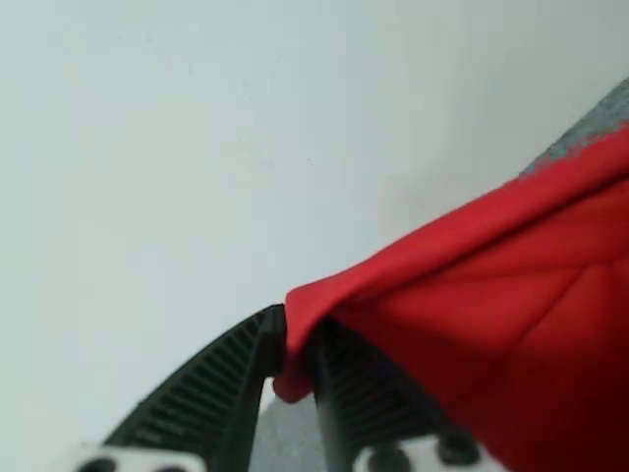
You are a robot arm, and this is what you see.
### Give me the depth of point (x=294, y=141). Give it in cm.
approximately 28.2 cm

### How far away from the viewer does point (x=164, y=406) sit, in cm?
approximately 8.8 cm

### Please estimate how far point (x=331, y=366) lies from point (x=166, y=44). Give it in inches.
approximately 9.0 in

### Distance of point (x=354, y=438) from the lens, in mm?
approximately 82 mm

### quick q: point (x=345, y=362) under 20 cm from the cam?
yes

